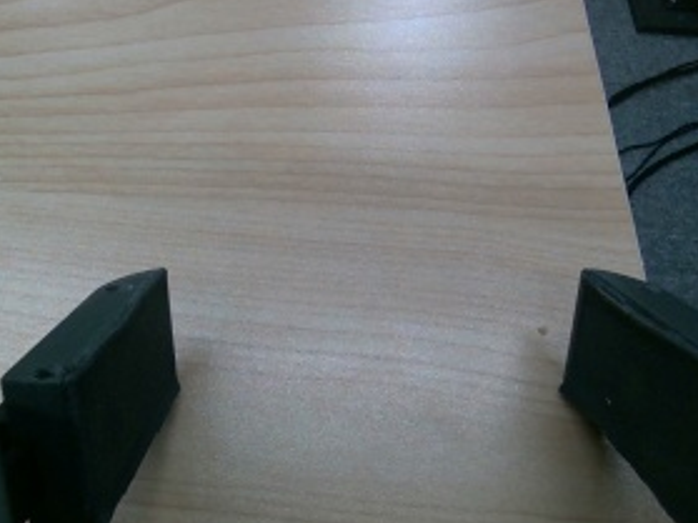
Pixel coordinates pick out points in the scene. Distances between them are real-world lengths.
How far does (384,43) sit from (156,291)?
104 mm

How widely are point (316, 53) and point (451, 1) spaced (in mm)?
46

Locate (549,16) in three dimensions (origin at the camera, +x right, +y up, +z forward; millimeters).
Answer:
(58, 71, 160)

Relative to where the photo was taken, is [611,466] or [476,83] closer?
[611,466]

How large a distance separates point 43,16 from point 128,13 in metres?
0.025

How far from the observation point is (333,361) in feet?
0.349

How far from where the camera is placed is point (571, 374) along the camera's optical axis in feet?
0.325

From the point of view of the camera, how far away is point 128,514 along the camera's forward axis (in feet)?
0.300

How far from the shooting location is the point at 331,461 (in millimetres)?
97

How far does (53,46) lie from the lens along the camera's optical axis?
0.148m

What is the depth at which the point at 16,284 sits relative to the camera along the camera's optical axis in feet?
0.367

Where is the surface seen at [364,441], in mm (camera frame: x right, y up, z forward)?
(3, -33, 99)

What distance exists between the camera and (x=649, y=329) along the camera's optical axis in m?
0.073

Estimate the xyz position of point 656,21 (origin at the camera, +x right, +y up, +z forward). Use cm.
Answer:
(71.3, 55.7, 129.1)

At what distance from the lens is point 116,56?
0.147m

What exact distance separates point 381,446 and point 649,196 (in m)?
1.120

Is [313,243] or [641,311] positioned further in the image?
[313,243]

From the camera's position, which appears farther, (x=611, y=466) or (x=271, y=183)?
(x=271, y=183)

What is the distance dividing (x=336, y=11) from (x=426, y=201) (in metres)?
0.071

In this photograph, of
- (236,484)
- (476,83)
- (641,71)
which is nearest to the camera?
(236,484)

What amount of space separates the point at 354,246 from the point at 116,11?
10.5 centimetres

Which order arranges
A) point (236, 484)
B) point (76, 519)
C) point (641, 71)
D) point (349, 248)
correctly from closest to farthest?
point (76, 519) → point (236, 484) → point (349, 248) → point (641, 71)

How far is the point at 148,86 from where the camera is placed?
0.464ft
